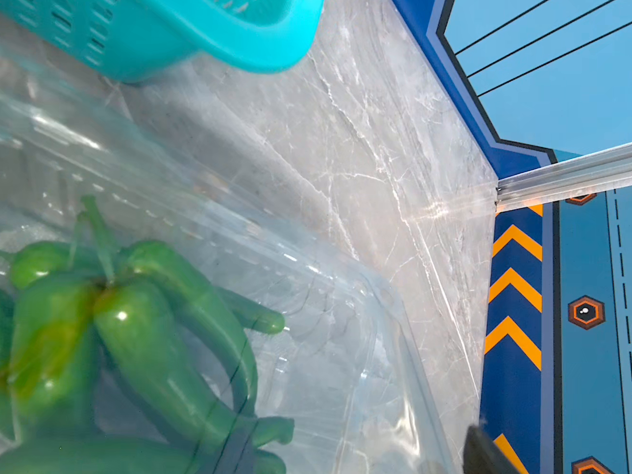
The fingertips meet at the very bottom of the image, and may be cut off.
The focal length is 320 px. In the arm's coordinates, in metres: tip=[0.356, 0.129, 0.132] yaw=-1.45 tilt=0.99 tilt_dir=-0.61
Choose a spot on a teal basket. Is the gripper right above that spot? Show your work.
Teal basket: pixel (108, 31)
Spot straight below the gripper: (202, 391)
Offset right in the image ≈ -0.068 m
Offset up in the image ≈ 0.138 m
Image right, in the arm's axes = (cos(yaw), sin(yaw)) = (cos(-1.45), sin(-1.45)) = (0.121, -0.993)
Image up, in the arm's axes = (-sin(yaw), cos(yaw)) = (0.993, 0.121)
Move = offset right * image right + offset up * image up = -0.068 * (0.121, -0.993) + 0.138 * (0.993, 0.121) = (0.129, 0.084) m
New position = tip + move = (0.356, 0.129) + (0.129, 0.084) = (0.485, 0.213) m
Distance to move = sqrt(0.129^2 + 0.084^2) = 0.154 m
Lined up (within 0.02 m)? 0.154 >= 0.02, so no
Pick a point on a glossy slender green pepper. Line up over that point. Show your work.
Glossy slender green pepper: pixel (54, 344)
Spot straight below the gripper: (202, 391)
Offset right in the image ≈ -0.067 m
Offset up in the image ≈ 0.025 m
Image right, in the arm's axes = (cos(yaw), sin(yaw)) = (cos(-1.45), sin(-1.45)) = (0.121, -0.993)
Image up, in the arm's axes = (-sin(yaw), cos(yaw)) = (0.993, 0.121)
Move = offset right * image right + offset up * image up = -0.067 * (0.121, -0.993) + 0.025 * (0.993, 0.121) = (0.017, 0.070) m
New position = tip + move = (0.356, 0.129) + (0.017, 0.070) = (0.373, 0.199) m
Distance to move = sqrt(0.017^2 + 0.070^2) = 0.072 m
Already lined up (within 0.02 m)? 0.072 >= 0.02, so no
